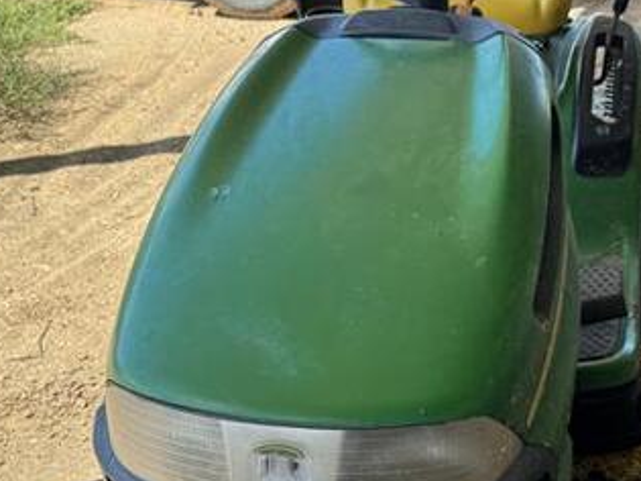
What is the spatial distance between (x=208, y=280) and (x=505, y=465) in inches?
21.1

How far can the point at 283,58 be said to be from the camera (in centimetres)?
217

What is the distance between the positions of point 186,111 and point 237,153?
3.52 m

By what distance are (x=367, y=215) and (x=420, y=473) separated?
1.45ft

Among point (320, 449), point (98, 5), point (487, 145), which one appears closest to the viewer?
point (320, 449)

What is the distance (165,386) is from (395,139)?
592 millimetres

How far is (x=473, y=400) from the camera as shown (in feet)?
5.18

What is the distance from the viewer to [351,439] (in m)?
1.53

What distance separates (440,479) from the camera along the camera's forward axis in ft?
5.13

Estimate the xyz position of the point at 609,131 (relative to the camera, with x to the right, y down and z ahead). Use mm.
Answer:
(738, -277, 2813)

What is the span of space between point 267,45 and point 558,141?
0.60 m

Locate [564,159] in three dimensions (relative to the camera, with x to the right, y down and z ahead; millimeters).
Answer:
(488, -160, 2205)

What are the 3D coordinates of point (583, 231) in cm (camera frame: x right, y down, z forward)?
(67, -2, 279)

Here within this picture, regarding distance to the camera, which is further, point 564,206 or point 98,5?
point 98,5

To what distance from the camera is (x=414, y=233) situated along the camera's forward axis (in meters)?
1.74

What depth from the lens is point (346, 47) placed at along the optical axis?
2.18 metres

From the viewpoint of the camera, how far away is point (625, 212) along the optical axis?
2797mm

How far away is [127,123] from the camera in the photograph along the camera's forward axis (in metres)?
5.34

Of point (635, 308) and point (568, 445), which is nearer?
point (568, 445)

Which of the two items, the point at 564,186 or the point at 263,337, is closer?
the point at 263,337

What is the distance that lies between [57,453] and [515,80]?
1865 millimetres

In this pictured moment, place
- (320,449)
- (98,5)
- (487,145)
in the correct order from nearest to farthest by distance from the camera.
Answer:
(320,449)
(487,145)
(98,5)

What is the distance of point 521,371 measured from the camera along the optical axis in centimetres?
165
